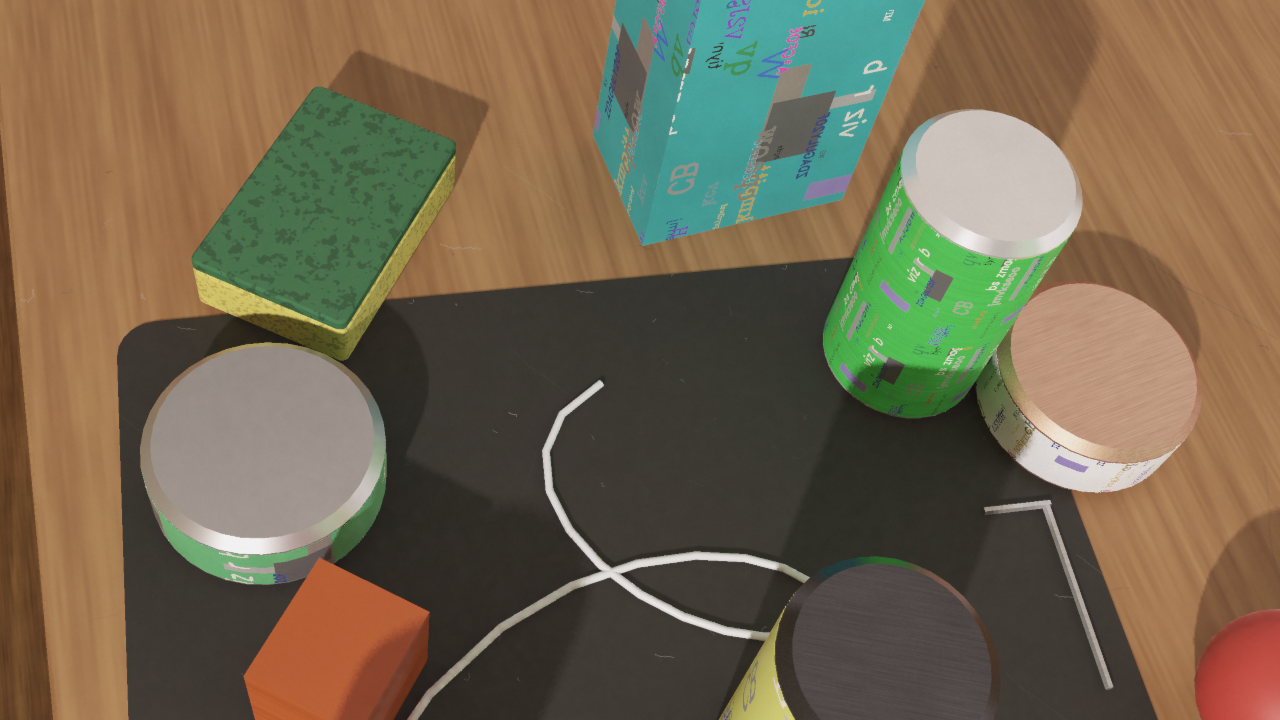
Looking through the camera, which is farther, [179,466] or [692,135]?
[692,135]

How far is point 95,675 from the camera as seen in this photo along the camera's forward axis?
509 mm

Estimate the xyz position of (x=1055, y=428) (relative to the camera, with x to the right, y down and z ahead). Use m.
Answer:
(0.161, 0.027, 0.574)

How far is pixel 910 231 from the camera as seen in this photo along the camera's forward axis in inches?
20.48

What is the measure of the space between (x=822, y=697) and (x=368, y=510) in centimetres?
19.4

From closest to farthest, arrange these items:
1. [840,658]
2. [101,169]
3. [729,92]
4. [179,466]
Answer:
[840,658], [179,466], [729,92], [101,169]

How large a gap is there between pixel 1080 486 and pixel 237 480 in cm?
32.5

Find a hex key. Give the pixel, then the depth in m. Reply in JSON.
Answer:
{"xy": [1068, 573], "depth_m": 0.577}

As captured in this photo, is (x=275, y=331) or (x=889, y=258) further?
(x=275, y=331)

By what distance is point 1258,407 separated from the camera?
25.04 inches

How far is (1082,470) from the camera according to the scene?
58.2 cm

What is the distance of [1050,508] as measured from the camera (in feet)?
1.939

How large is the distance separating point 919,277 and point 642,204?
0.139 meters

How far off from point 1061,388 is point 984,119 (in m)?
0.118

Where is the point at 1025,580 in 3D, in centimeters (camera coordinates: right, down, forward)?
(15.0, 8.6, 57.6)

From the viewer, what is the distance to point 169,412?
0.524 m

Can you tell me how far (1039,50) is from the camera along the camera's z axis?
730 millimetres

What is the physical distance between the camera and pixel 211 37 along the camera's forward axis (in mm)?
662
